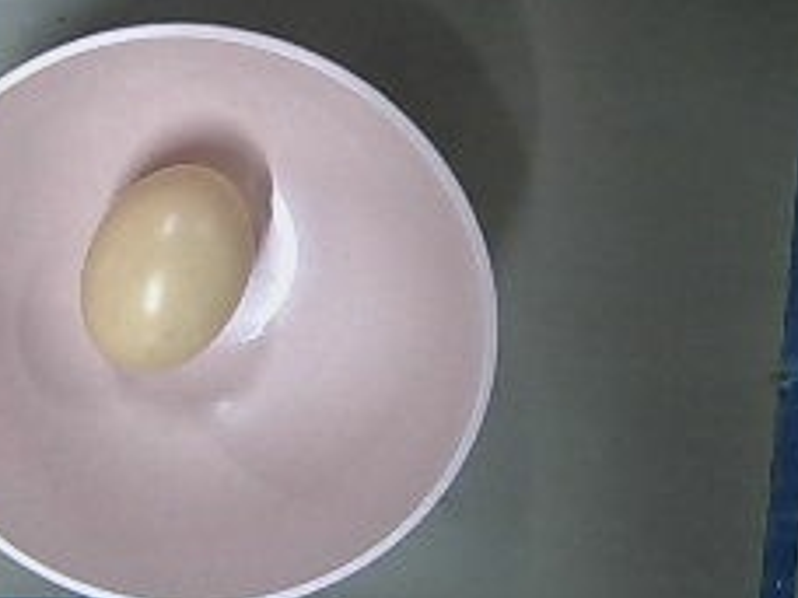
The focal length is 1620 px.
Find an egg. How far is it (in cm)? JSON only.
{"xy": [173, 246], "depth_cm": 42.5}
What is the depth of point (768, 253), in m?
0.46
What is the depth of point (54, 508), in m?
0.42
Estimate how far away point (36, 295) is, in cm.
44.4
